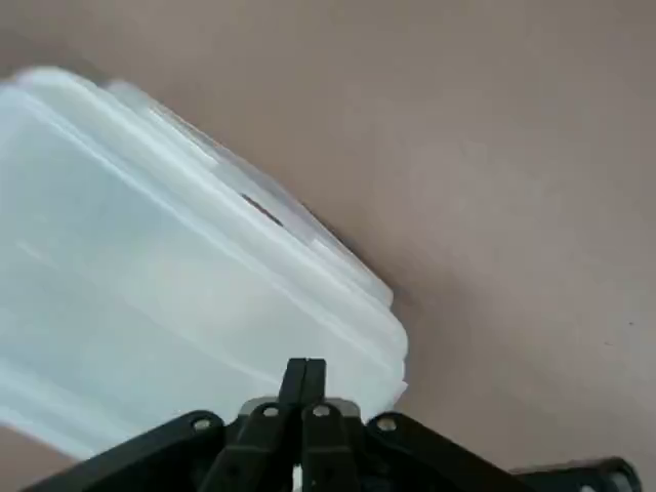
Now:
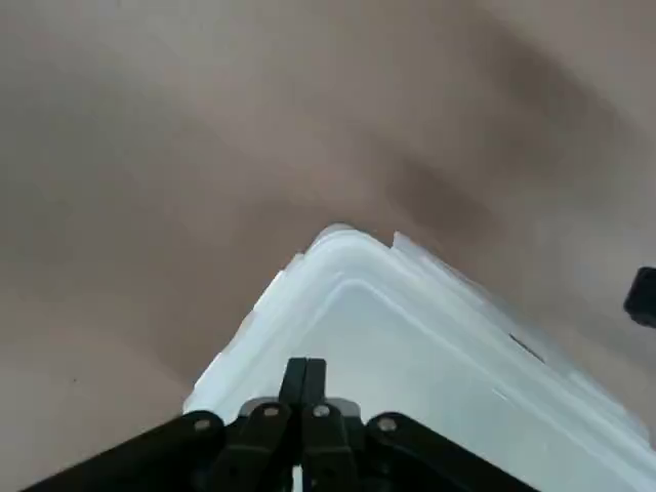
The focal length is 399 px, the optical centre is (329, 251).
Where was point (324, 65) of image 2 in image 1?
out of view
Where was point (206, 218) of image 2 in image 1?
out of view
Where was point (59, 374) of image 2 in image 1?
out of view
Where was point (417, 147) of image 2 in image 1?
[223, 25]
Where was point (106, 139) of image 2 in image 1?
out of view
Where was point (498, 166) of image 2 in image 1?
[310, 54]
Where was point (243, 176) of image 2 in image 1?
[26, 44]
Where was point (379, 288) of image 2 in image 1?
[57, 119]
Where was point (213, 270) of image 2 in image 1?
hidden
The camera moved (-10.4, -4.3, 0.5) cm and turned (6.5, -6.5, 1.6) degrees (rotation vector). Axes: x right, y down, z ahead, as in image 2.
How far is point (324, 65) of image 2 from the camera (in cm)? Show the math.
In image 1: out of view, so can't triangulate
Depth ≈ 26.5 cm
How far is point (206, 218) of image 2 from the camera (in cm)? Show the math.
In image 1: out of view, so can't triangulate
Depth ≈ 28.3 cm
